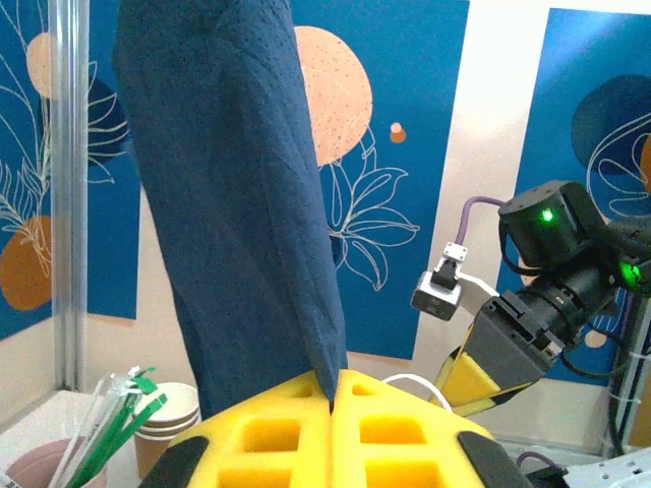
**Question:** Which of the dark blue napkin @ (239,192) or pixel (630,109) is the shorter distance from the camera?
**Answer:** dark blue napkin @ (239,192)

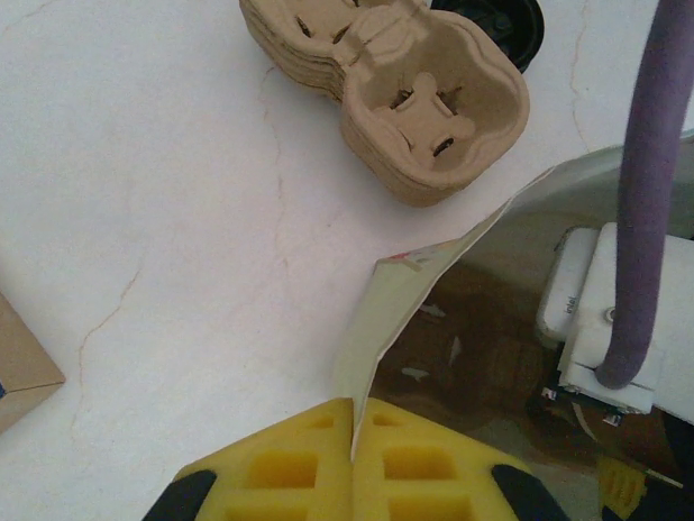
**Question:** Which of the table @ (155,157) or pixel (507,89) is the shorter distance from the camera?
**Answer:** pixel (507,89)

